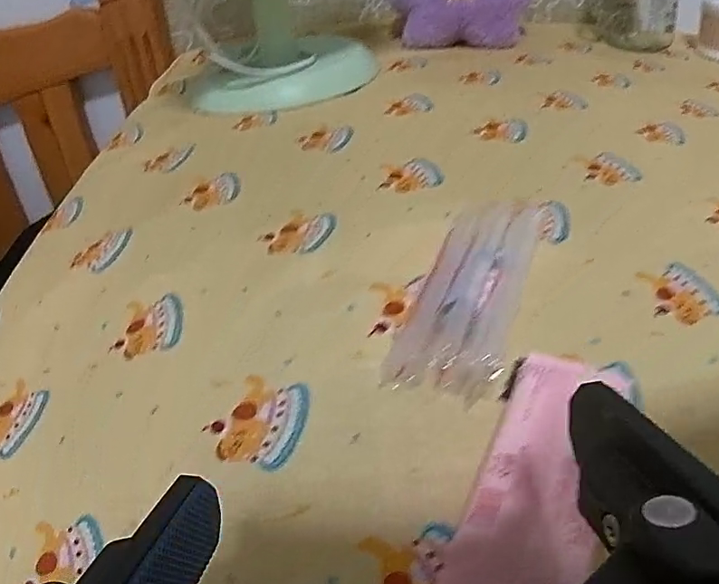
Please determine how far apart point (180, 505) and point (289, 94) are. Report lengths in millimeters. 383 millimeters
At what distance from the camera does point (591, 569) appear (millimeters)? 128 millimeters
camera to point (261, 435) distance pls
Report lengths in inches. 7.3 inches
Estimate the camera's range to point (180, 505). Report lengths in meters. 0.096 meters
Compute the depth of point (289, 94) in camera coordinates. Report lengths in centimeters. 42.4 centimeters
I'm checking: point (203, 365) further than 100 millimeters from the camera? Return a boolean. True
